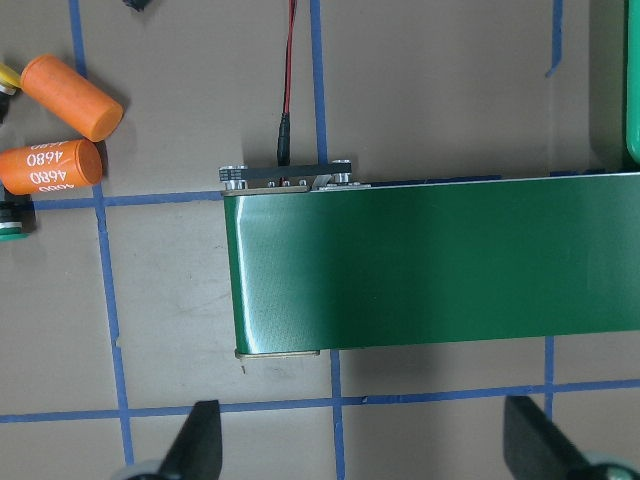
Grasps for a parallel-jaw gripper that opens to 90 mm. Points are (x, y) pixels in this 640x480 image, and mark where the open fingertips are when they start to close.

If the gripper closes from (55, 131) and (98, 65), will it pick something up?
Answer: Yes

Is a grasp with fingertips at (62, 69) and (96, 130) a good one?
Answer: No

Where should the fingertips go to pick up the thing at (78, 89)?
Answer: [[61, 127], [98, 73]]

